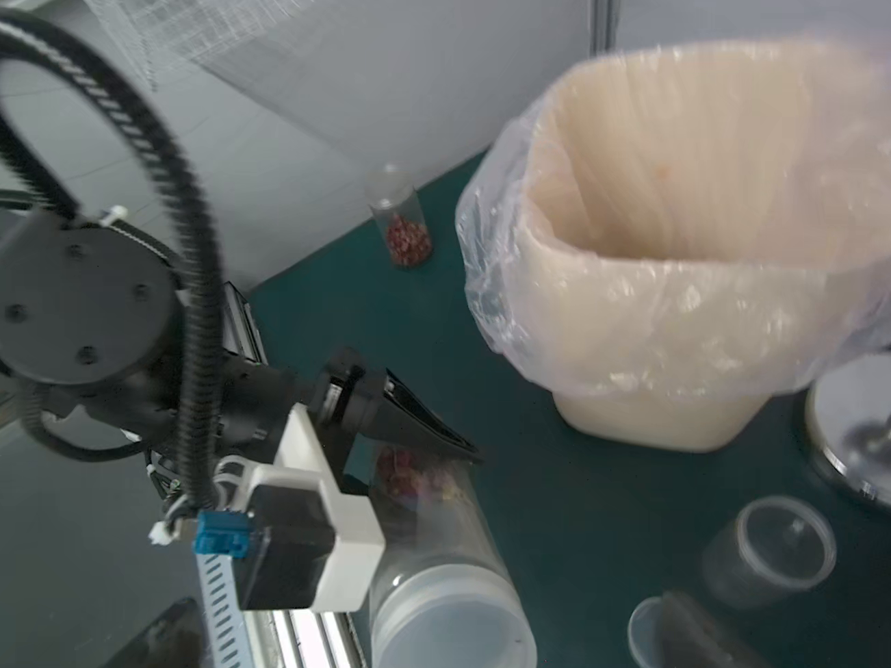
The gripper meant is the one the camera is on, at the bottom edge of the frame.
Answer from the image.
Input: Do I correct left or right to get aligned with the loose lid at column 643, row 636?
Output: right
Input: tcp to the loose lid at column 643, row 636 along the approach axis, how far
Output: 0.191 metres
